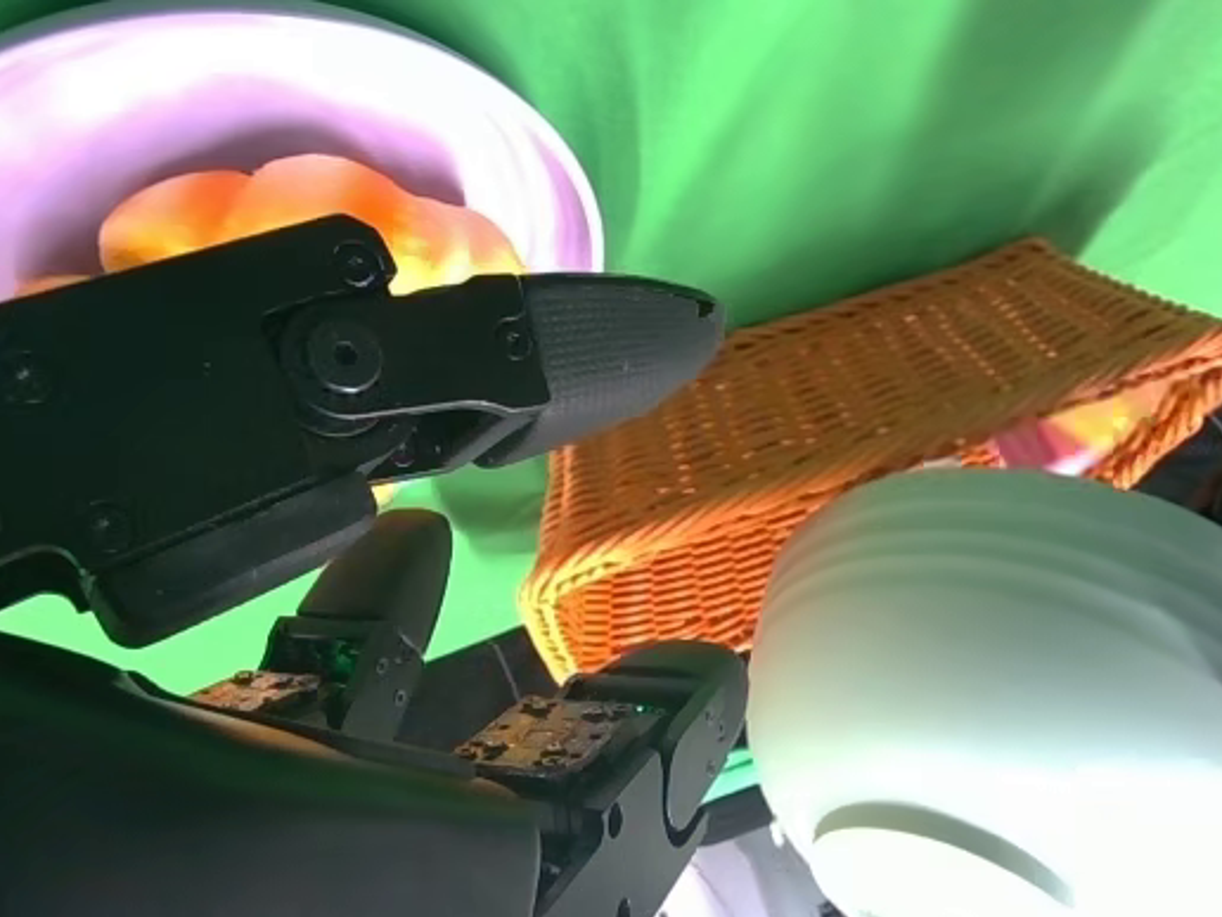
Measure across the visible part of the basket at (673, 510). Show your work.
Physical size ≈ 25.1 cm
Edge pixels: (524, 583), (1176, 305)
Size in pixels = √((1176 − 524)² + (583 − 305)²) = 709 px
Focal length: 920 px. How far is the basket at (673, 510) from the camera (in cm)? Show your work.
Distance = focal length × physical size ÷ size in pixels = 920 × 25.1 ÷ 709 = 32.6 cm
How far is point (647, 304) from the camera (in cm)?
10.2
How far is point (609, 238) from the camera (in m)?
0.29
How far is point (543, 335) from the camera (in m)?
0.09
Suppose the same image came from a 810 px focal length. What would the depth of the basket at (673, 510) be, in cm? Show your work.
Distance = focal length × physical size ÷ size in pixels = 810 × 25.1 ÷ 709 = 28.7 cm
